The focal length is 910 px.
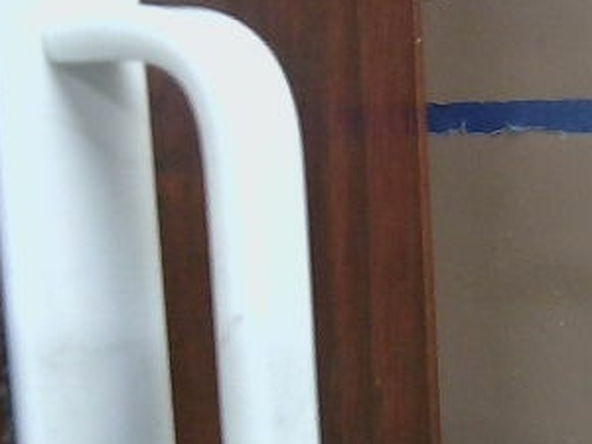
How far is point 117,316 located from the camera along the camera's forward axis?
14.0 centimetres

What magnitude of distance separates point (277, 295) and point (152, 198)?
36 millimetres

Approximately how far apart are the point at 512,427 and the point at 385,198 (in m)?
0.088

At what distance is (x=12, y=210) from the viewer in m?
0.125

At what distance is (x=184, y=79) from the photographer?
11.7cm

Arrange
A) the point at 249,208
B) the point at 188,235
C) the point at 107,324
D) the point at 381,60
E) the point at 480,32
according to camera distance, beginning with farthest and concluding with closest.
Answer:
1. the point at 480,32
2. the point at 381,60
3. the point at 188,235
4. the point at 107,324
5. the point at 249,208

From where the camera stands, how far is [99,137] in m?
0.135

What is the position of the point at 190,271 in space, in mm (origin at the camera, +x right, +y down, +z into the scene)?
(-18, 8, 161)

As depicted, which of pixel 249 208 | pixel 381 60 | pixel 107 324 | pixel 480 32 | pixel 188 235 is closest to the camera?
pixel 249 208

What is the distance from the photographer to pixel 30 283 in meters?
0.128

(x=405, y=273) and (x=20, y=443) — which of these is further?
(x=405, y=273)

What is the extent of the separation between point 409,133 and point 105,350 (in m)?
0.144

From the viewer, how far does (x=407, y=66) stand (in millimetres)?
258

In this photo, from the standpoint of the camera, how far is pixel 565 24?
249mm

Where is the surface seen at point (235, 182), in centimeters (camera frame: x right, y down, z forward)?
(-0.7, -0.5, 11.6)

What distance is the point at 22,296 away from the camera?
127mm

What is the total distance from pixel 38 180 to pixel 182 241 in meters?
0.036

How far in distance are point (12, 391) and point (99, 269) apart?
0.020m

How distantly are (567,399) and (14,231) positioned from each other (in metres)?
0.192

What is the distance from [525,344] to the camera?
10.70 inches

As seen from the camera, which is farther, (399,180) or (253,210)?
(399,180)

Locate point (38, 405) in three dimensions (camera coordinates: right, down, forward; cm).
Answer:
(-3.4, 2.4, 13.0)

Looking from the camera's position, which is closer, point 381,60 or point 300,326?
point 300,326
